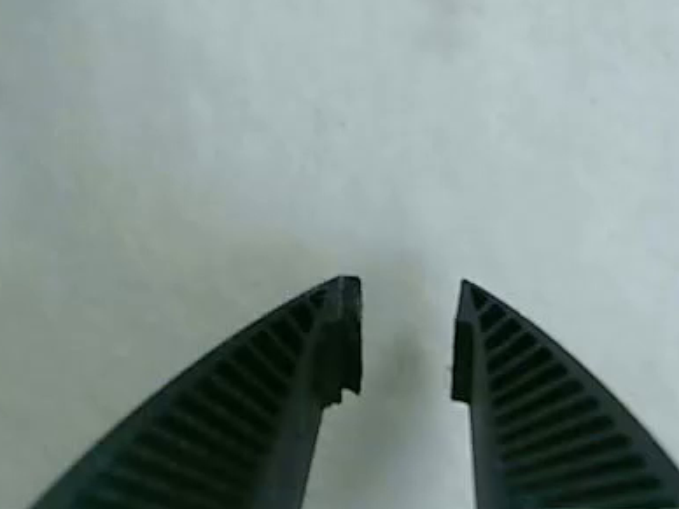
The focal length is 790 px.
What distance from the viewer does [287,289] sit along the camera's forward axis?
149 mm

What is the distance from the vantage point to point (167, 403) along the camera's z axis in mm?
105

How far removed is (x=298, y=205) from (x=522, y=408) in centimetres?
6.4

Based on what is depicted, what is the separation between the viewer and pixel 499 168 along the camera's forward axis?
14.4 cm

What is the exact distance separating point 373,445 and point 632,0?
0.096 m

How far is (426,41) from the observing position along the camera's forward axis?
0.480 ft

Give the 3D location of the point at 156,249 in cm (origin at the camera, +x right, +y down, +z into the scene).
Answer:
(-3.4, -0.1, 15.2)

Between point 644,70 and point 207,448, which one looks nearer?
point 207,448

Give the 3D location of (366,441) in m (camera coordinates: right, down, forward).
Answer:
(0.005, 0.034, 0.147)

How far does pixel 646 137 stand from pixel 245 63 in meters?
0.077

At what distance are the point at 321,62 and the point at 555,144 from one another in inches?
1.85

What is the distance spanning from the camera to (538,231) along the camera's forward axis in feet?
0.471

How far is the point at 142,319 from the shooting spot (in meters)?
0.152

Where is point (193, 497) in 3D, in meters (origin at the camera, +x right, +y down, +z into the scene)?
(-0.016, 0.027, 0.091)

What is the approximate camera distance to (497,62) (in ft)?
0.474

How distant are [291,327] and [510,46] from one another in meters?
0.068

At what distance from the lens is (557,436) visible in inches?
3.76

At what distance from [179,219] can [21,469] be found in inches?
2.11

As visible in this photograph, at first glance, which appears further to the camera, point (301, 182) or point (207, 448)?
point (301, 182)

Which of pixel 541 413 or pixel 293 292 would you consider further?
pixel 293 292

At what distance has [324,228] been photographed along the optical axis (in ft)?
0.486
